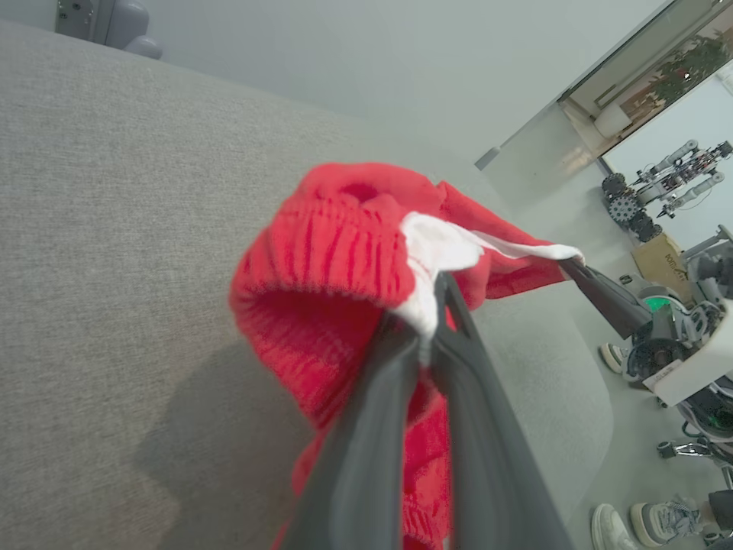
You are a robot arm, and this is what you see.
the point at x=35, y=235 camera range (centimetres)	19.0
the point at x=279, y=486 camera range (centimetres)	19.6
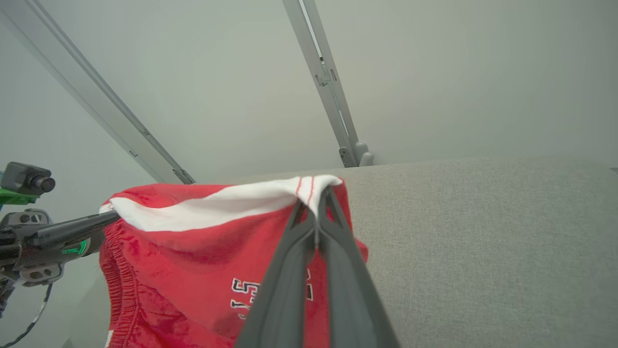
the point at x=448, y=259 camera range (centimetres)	31.1
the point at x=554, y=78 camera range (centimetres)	51.9
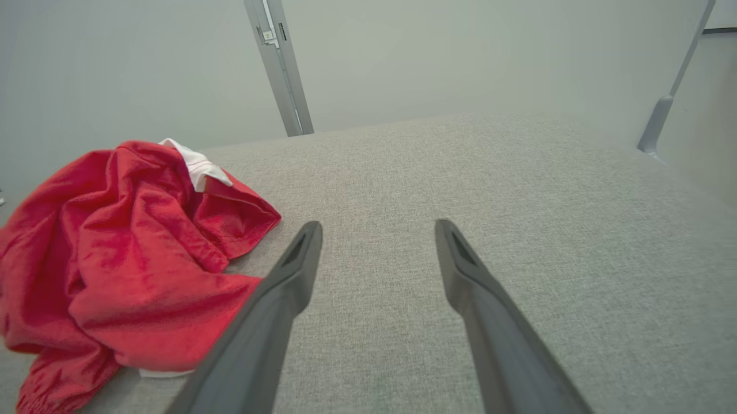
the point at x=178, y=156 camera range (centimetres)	20.4
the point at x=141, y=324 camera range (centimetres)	15.3
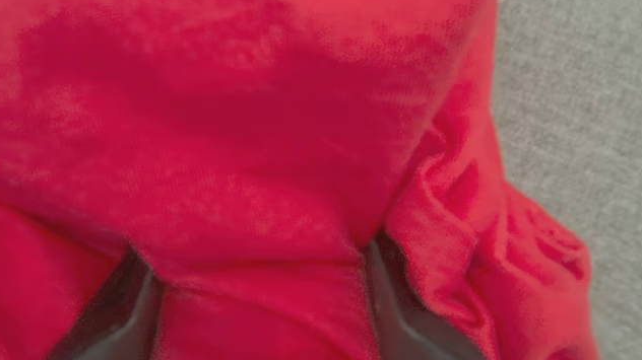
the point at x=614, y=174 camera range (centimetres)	11.8
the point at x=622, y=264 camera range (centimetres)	11.0
